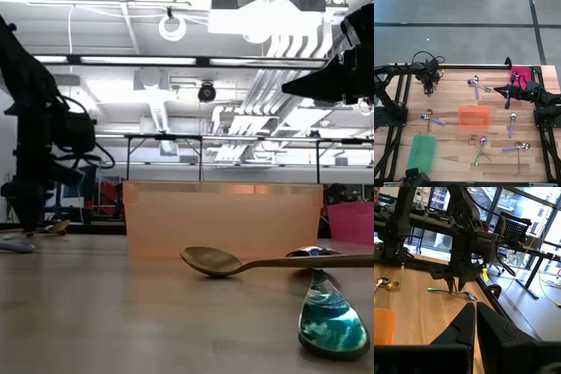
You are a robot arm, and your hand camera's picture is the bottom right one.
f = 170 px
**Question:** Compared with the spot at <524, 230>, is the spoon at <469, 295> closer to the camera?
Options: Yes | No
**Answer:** Yes

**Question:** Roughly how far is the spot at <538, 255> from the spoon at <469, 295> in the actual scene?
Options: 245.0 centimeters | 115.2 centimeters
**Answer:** 245.0 centimeters

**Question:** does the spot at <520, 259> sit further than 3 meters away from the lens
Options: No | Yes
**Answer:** Yes

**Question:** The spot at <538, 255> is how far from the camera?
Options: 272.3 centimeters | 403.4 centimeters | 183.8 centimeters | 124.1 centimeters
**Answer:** 272.3 centimeters

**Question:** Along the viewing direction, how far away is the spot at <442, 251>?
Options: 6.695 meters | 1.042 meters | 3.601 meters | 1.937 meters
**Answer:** 3.601 meters

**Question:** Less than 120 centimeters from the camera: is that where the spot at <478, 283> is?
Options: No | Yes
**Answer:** Yes

